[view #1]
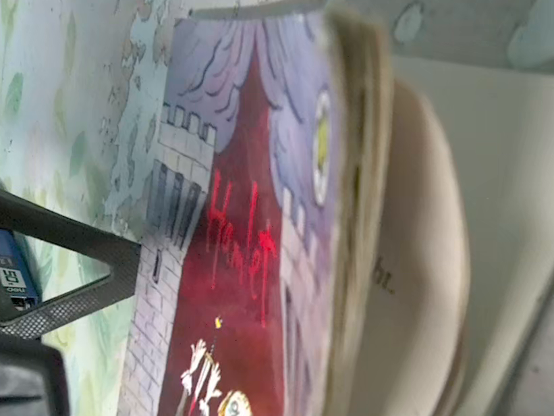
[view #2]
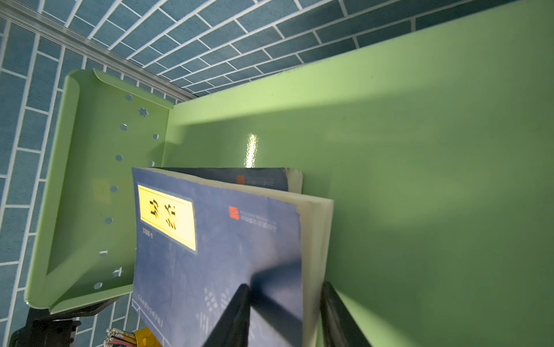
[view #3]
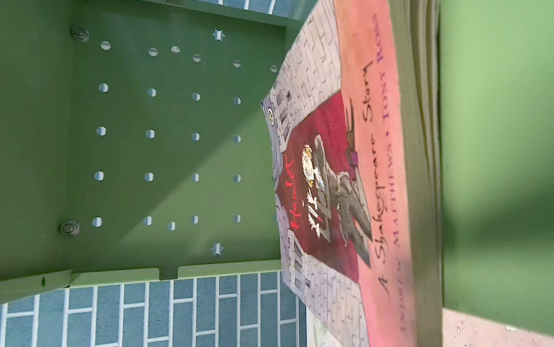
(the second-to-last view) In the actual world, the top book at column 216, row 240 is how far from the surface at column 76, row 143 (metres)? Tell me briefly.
approx 0.172 metres
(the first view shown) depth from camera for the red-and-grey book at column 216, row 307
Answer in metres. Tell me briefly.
0.125 metres.
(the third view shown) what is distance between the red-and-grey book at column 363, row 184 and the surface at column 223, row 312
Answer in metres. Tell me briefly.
Roughly 0.723 metres.
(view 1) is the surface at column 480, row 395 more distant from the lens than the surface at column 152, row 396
nope
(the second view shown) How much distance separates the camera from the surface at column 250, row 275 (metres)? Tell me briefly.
0.091 metres from the camera.
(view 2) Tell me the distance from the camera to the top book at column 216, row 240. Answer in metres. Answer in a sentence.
The depth is 0.107 metres.
